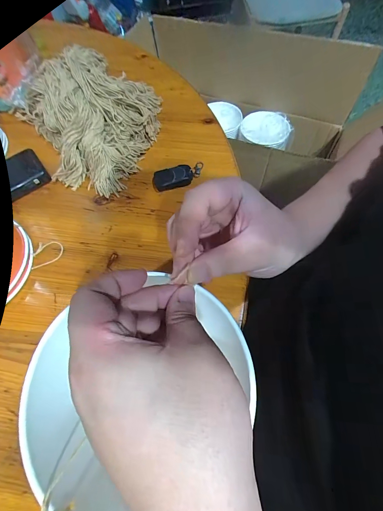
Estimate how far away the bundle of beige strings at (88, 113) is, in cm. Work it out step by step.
Endpoints: (26, 84), (141, 158)
Physical span ≈ 22.7 cm
Span in pixels = sqrt((141 - 26)^2 + (158 - 84)^2) = 137 px
Focal length ≈ 270 px
Distance = focal length * physical span / span in pixels = 270 * 22.7 / 137 = 44.7 cm
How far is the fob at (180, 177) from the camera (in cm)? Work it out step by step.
Endpoints: (152, 180), (202, 168)
Physical span ≈ 8.2 cm
Span in pixels = sqrt((202 - 152)^2 + (180 - 168)^2) = 51 px
Distance = focal length * physical span / span in pixels = 270 * 8.2 / 51 = 43.4 cm
